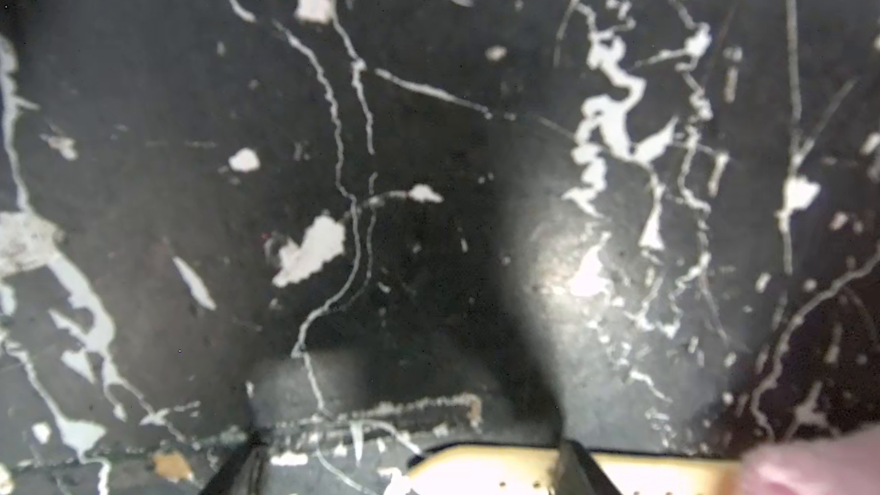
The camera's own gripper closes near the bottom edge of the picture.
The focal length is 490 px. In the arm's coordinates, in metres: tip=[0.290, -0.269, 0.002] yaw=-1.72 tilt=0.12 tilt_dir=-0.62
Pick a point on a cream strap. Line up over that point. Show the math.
Cream strap: at (489, 488)
Spot straight below the gripper: (412, 443)
Gap right in the picture ~ 0.017 m
Gap up in the picture ~ -0.010 m
Picture right, in the arm's axes = (cos(yaw), sin(yaw)) = (cos(-1.72), sin(-1.72)) = (-0.149, -0.989)
Picture up, in the arm's axes = (-sin(yaw), cos(yaw)) = (0.989, -0.149)
Move = gap right * picture right + gap up * picture up = 0.017 * (-0.149, -0.989) + (-0.010) * (0.989, -0.149) = (-0.012, -0.015) m
New position = tip + move = (0.290, -0.269) + (-0.012, -0.015) = (0.278, -0.284) m
Distance to move = sqrt((-0.012)**2 + (-0.015)**2) = 0.019 m
Lined up to begin with (within 0.02 m)? 0.019 < 0.02, so yes
